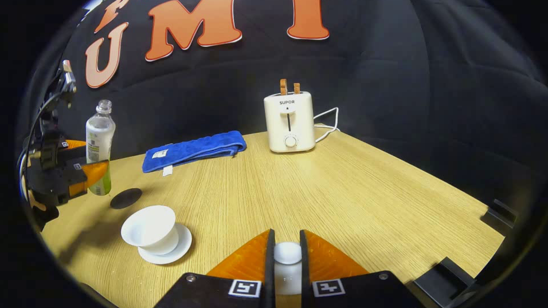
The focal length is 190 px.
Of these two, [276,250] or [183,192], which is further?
[183,192]

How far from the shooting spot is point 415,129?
2.329 ft

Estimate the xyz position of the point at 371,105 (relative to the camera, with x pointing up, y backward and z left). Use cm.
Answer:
(25.7, -74.3, -45.0)

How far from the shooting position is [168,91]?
589 millimetres

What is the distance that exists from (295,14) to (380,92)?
554 mm

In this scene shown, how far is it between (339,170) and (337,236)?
204mm

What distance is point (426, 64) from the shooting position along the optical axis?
569mm

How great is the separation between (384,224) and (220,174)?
1.190ft

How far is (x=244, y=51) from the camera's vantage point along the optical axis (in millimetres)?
588

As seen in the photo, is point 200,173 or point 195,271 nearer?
point 195,271

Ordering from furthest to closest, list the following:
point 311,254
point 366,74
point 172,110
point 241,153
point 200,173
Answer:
point 366,74, point 172,110, point 241,153, point 200,173, point 311,254

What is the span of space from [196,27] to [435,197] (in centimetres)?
89.9

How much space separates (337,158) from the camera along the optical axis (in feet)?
1.447

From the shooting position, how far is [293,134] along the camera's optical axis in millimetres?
483

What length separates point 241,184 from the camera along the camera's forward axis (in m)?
0.372

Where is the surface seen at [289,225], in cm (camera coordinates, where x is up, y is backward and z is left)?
(-11.4, -24.0, -2.0)

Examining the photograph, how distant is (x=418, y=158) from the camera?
752mm

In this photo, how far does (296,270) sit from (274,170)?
0.330 metres

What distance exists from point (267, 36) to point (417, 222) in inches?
30.51

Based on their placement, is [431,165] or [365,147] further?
[431,165]

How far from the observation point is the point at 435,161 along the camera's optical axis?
2.356ft

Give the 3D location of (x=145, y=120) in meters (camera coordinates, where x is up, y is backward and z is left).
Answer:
(0.153, -0.610, 0.533)

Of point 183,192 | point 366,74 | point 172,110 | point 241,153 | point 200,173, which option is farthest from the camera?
point 366,74
